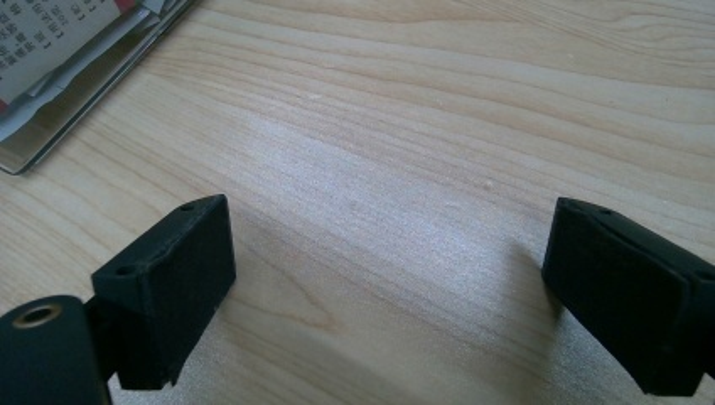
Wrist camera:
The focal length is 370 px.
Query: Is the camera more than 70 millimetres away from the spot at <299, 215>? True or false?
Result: True
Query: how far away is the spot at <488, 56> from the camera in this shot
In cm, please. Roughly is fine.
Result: About 14 centimetres
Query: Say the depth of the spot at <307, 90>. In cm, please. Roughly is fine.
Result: About 13 centimetres
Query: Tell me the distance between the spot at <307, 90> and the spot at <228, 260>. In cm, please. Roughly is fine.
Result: About 7 centimetres
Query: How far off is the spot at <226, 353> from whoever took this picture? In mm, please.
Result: About 92 millimetres
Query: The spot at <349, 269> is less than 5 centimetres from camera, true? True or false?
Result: False
